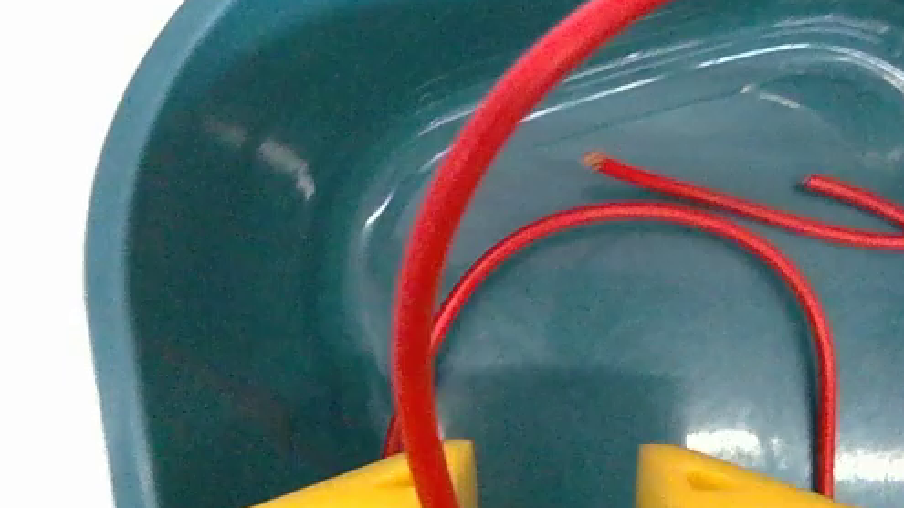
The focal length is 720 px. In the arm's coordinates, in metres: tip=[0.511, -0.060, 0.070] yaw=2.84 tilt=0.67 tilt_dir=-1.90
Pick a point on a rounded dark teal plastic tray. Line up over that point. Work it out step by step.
Rounded dark teal plastic tray: at (179, 137)
Going straight down, the gripper lands at: (549, 442)
Offset right in the image ≈ -0.049 m
Offset up in the image ≈ 0.042 m
Image right, in the arm's axes = (cos(yaw), sin(yaw)) = (cos(2.84), sin(2.84)) = (-0.955, 0.297)
Image up, in the arm's axes = (-sin(yaw), cos(yaw)) = (-0.297, -0.955)
Move = offset right · image right + offset up · image up = -0.049 · (-0.955, 0.297) + 0.042 · (-0.297, -0.955) = (0.034, -0.055) m
New position = tip + move = (0.511, -0.060) + (0.034, -0.055) = (0.545, -0.115) m
Length of the move = √(0.034² + (-0.055)²) = 0.065 m
Already lined up (within 0.02 m)? 0.065 ≥ 0.02, so no
